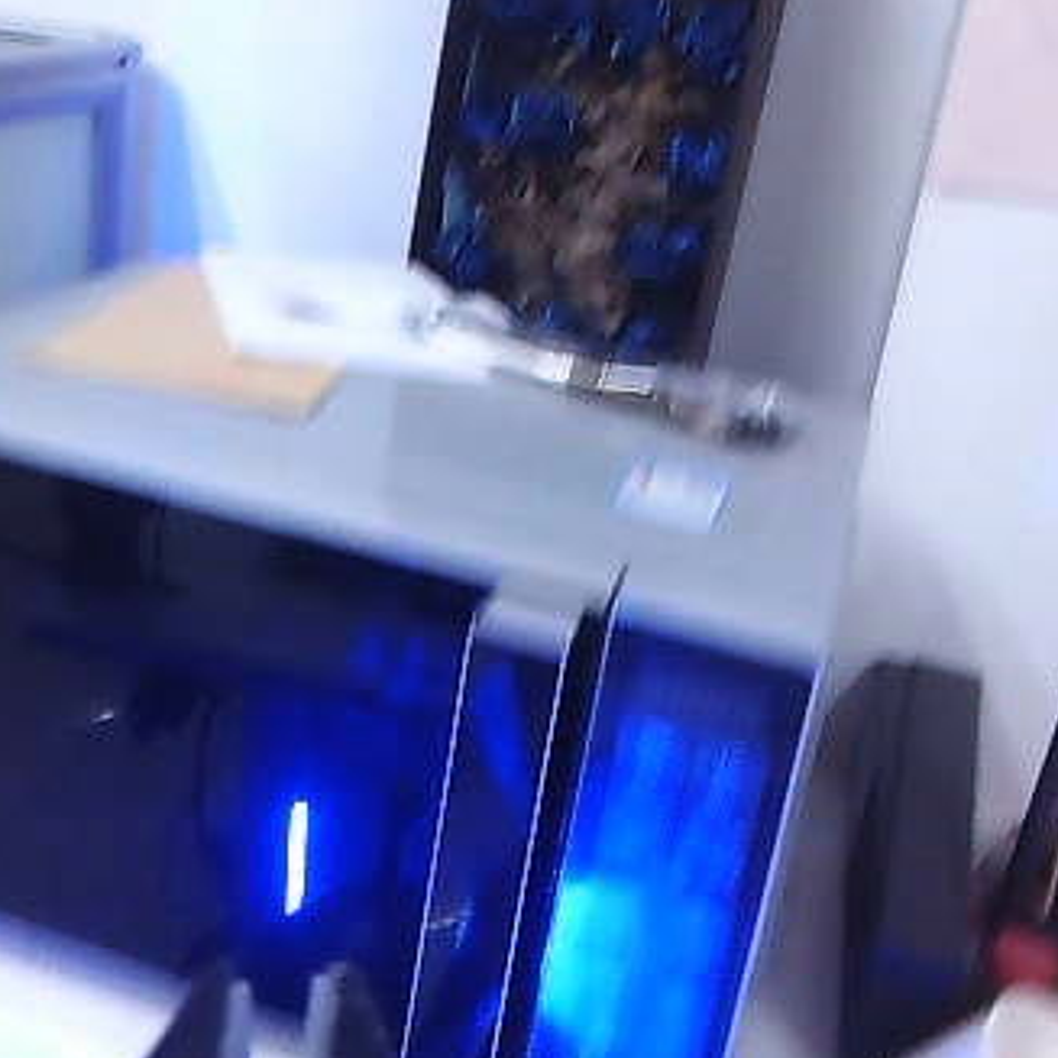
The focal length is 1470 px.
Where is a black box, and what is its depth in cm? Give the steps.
Location: (609, 53)
Edge pixels: (447, 32), (760, 84)
Size in pixels = √((760 - 447)² + (84 - 32)²) = 317 px
Actual size ≈ 21.3 cm
Distance = focal length · actual size / size in pixels = 1470 · 21.3 / 317 = 98.8 cm
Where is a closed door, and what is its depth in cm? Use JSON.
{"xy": [124, 732], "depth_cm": 63.5}
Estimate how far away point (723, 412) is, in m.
0.736
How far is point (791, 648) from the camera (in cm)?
52.4
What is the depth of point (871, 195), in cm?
105.0
